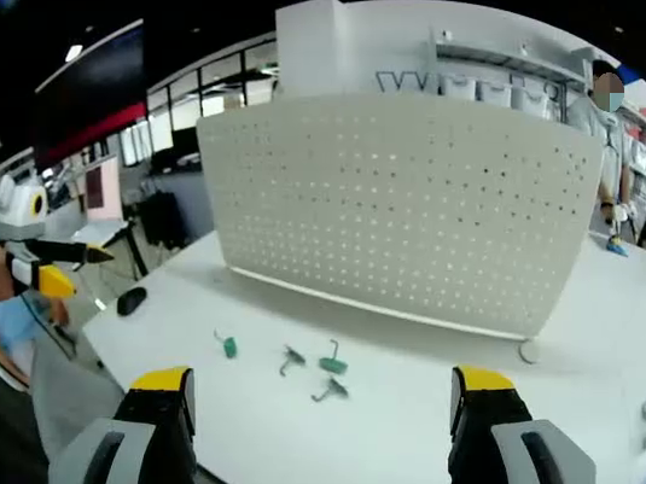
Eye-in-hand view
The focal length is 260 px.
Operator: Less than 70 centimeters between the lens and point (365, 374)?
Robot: yes
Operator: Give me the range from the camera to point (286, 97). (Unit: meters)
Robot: 2.563 meters, roughly.
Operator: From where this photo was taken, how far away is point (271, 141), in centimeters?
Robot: Approximately 40.2 centimeters.
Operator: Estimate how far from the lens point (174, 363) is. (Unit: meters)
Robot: Roughly 0.357 meters.
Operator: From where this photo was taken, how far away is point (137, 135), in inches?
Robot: The camera is 161.8 inches from point (137, 135).
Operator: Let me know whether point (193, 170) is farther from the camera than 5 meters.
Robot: no
